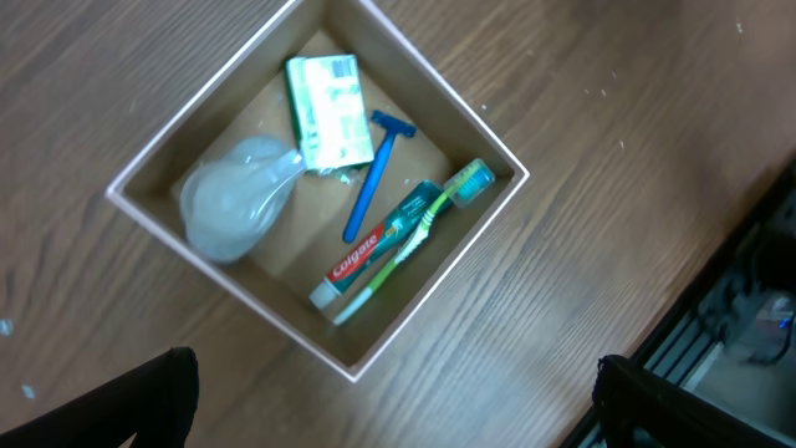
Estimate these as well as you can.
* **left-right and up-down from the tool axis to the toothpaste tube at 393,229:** 0.5 centimeters left / 8.1 centimeters down
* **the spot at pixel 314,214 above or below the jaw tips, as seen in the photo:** above
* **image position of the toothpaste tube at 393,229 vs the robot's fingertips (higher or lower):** higher
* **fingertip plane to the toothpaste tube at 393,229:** 23.5 centimeters
